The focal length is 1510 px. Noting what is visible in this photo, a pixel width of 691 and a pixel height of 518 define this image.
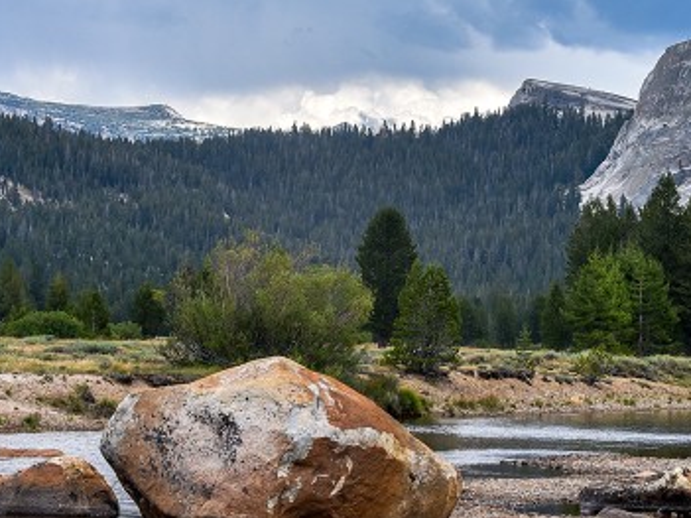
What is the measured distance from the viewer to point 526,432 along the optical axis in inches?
2495

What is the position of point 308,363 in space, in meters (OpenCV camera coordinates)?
(-1.58, 4.54, 66.09)

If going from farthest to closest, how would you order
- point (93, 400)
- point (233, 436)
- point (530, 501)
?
point (93, 400), point (530, 501), point (233, 436)

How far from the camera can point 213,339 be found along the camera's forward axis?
69.5 m

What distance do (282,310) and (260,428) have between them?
40521 millimetres

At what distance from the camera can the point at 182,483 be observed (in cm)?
2724

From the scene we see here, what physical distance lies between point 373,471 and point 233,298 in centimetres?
4251

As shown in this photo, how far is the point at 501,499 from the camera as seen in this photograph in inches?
1432

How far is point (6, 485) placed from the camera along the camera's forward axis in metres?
32.2

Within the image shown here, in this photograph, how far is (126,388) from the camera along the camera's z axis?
64248 mm

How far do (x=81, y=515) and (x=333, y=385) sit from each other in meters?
7.18

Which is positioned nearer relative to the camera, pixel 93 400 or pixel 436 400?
pixel 93 400

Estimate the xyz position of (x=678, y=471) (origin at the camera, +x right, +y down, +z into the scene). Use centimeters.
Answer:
(795, 508, 3569)

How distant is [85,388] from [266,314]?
32.2ft

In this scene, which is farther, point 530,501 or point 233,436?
point 530,501

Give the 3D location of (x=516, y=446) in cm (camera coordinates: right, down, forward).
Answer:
(624, 679, 5467)

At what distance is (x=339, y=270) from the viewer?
240 feet

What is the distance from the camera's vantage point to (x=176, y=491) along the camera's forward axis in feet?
89.7

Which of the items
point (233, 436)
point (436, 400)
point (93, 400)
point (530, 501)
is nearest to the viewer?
point (233, 436)

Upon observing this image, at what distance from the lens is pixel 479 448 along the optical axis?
175 feet

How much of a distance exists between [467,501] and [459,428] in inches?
1166

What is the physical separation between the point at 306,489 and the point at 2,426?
29.6 metres
